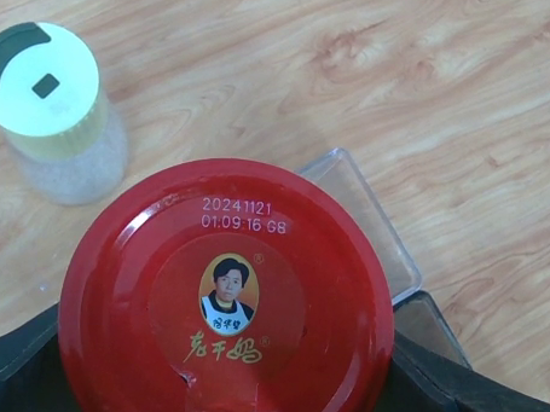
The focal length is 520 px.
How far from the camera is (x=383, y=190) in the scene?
340 mm

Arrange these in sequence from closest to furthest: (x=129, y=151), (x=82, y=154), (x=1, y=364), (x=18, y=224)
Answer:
(x=1, y=364) → (x=82, y=154) → (x=18, y=224) → (x=129, y=151)

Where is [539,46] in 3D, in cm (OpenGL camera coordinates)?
(18.1, 10.9, -38.7)

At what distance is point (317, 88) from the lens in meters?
0.34

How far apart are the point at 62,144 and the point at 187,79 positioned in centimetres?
13.3

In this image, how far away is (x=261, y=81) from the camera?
334mm

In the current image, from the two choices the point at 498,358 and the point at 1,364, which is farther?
the point at 498,358

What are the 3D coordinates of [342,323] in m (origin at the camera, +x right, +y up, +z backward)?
(0.013, -0.023, -0.101)

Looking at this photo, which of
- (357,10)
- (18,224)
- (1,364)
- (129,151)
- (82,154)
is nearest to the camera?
(1,364)

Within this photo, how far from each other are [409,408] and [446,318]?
10.09 inches

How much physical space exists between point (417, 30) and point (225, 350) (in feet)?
1.06

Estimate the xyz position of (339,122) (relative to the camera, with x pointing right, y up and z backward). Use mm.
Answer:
(39, 52, -341)

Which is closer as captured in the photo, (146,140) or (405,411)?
(405,411)

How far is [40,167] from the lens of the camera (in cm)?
22.7

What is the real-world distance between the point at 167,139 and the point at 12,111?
12.6 centimetres

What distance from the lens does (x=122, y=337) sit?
0.307 ft

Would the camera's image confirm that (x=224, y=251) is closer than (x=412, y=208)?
Yes

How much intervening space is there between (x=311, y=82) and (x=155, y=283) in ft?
0.87

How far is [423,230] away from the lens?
34.1 cm

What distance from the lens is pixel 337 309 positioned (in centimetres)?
10.1

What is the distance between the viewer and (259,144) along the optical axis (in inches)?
12.82

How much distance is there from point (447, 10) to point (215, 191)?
0.33 m

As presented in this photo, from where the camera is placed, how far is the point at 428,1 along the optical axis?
0.37m
